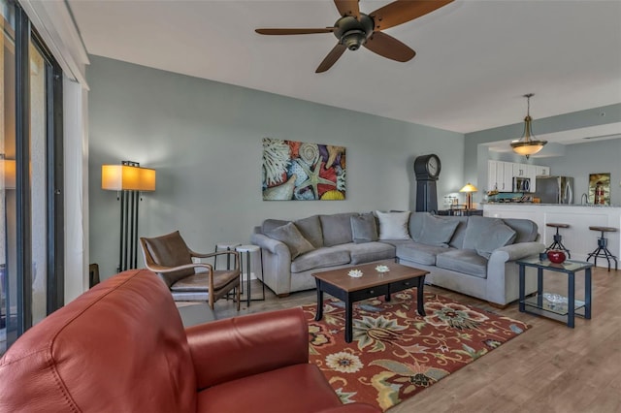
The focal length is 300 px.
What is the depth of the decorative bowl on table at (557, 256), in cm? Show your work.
Endpoints: (547, 256), (566, 256)
Real size ≈ 18.2 cm
Size in pixels = 566 − 547 = 19 px
Depth = focal length × real size / size in pixels = 300 × 18.2 / 19 = 287.4 cm
